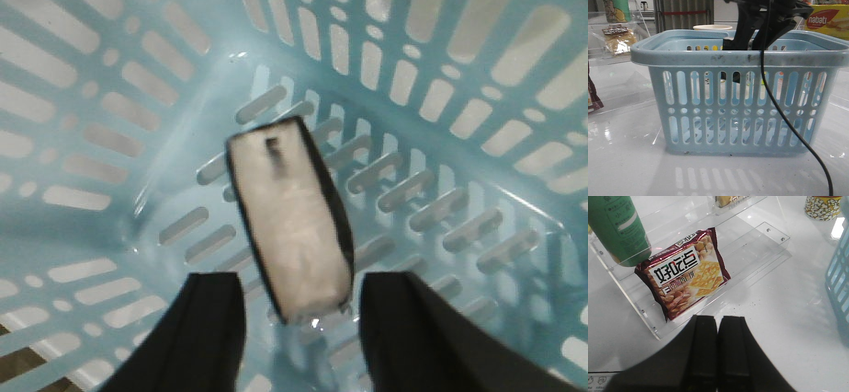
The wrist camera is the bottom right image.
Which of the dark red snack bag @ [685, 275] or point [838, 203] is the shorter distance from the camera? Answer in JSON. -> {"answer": "dark red snack bag @ [685, 275]"}
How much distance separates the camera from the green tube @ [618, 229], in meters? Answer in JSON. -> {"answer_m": 0.272}
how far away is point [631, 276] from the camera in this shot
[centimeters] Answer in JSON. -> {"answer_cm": 44.8}
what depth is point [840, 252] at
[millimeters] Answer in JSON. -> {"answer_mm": 330}
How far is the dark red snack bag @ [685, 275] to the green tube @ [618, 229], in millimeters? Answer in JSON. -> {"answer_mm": 116}
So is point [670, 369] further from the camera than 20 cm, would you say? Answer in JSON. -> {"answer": false}
